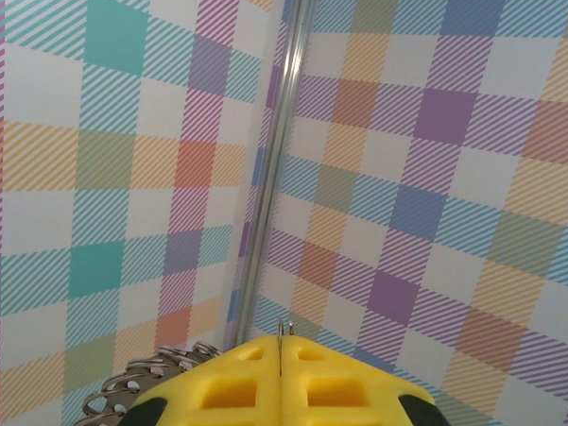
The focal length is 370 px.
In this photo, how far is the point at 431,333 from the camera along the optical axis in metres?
0.695

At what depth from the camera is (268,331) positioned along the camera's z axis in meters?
0.925

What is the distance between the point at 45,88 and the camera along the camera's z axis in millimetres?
458

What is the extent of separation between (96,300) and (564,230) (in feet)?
2.457

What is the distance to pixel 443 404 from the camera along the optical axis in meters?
0.690

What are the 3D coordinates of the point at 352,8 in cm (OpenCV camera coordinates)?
(13.6, -40.2, 73.1)

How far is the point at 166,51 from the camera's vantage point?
57.9cm

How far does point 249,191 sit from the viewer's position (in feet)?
2.771

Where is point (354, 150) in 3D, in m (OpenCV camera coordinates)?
(0.143, -0.126, 0.753)

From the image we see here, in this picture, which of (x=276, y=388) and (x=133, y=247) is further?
(x=133, y=247)

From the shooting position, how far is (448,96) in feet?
2.113

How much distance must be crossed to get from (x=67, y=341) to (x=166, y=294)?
192mm

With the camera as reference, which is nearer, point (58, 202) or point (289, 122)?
point (58, 202)

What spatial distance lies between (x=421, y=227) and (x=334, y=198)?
18.7 centimetres

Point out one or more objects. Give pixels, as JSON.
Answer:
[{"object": "keyring", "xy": [137, 383]}]

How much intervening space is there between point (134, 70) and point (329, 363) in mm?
576

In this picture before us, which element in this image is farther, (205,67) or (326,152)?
(326,152)

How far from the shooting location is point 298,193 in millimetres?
842
